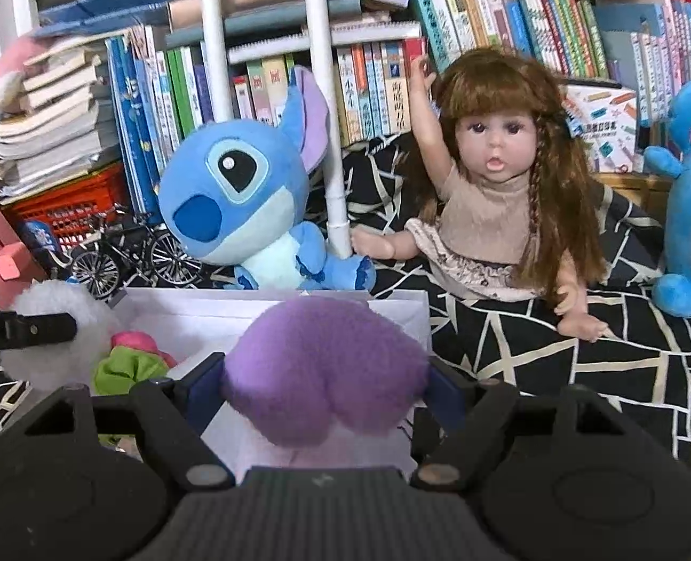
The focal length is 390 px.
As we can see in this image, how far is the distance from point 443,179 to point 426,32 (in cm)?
16.5

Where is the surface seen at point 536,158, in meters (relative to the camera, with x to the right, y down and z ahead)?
(0.155, -0.096, 0.284)

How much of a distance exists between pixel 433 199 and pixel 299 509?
14.21 inches

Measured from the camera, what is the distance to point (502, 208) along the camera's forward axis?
12.36 inches

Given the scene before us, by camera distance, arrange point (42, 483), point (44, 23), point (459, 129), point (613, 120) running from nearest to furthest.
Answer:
point (42, 483) → point (459, 129) → point (613, 120) → point (44, 23)

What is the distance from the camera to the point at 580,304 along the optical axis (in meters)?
0.298

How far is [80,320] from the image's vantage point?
21.4cm

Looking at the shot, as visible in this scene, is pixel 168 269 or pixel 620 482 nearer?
pixel 620 482

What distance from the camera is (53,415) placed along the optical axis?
2.61 inches

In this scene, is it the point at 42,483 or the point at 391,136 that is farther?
the point at 391,136

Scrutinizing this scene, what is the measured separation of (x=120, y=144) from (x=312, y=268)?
28.6 cm

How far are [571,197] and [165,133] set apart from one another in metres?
0.416

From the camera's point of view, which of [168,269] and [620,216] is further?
[168,269]

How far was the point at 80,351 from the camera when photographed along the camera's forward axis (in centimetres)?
21.1

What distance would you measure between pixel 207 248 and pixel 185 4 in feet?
0.956

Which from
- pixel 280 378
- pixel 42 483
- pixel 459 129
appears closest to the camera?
pixel 42 483

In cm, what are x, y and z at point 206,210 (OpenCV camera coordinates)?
(-11.0, -5.5, 29.9)

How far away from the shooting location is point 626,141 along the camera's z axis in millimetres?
351

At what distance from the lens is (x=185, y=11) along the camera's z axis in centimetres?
34.7

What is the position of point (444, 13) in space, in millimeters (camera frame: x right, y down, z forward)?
(113, -290, 356)

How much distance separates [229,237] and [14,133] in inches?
14.26

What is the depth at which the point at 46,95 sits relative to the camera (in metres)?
0.365

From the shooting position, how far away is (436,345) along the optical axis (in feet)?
1.030
